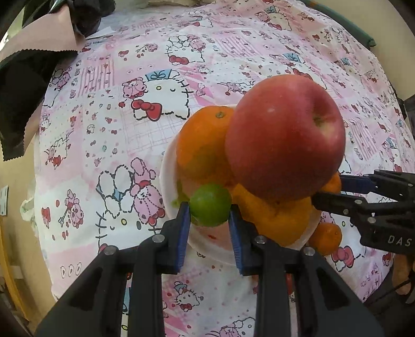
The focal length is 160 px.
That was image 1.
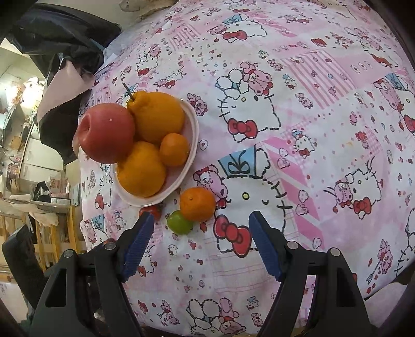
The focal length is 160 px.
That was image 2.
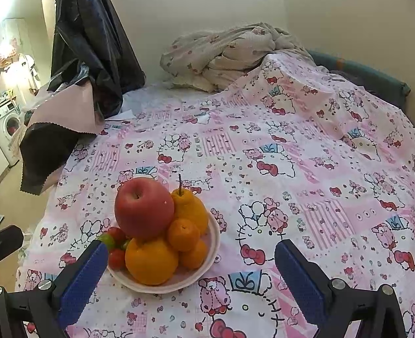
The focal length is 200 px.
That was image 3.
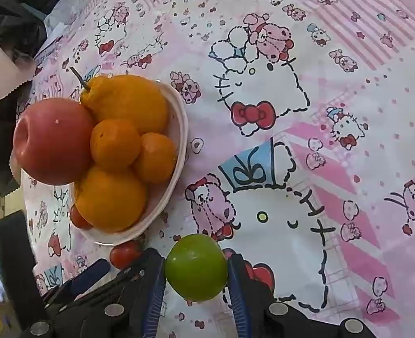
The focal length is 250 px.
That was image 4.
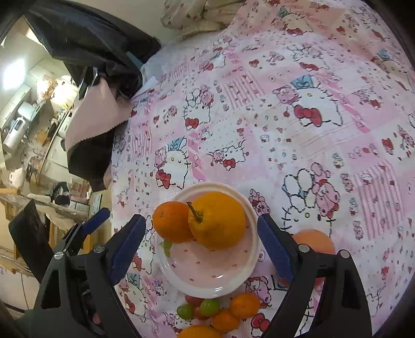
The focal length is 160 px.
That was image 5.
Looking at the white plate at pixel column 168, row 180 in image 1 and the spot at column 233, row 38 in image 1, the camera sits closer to the white plate at pixel column 168, row 180 in image 1.
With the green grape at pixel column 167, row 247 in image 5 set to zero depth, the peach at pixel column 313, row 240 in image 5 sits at -15.2cm.
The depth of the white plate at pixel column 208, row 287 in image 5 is 21.0cm.
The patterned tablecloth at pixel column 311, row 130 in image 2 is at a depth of 15.4cm.
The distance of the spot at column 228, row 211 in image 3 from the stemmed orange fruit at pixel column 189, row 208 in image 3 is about 11.1cm.
